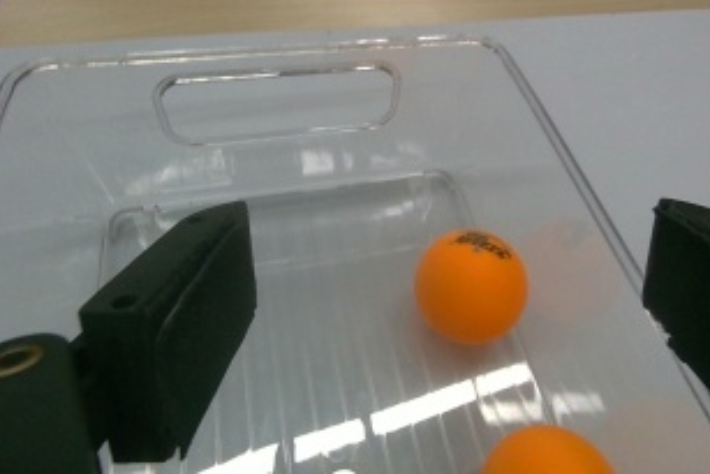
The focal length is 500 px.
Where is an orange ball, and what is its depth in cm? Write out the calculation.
Position in the image: (470, 283)
Opposite edges: (470, 230), (470, 343)
Size in pixels = 343 − 230 = 113 px
True size ≈ 3.9 cm
Depth = focal length × true size ÷ size in pixels = 500 × 3.9 ÷ 113 = 17.3 cm
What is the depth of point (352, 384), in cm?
18.2
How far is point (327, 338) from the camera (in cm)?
19.1
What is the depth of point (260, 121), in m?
0.25
